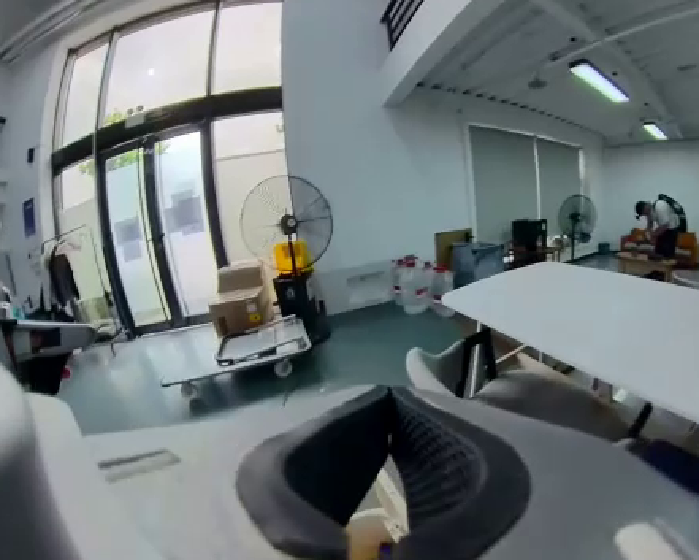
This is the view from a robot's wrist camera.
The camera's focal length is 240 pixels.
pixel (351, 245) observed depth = 2.76 meters.
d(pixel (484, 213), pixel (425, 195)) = 1.10 meters.
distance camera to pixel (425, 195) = 2.84 meters.
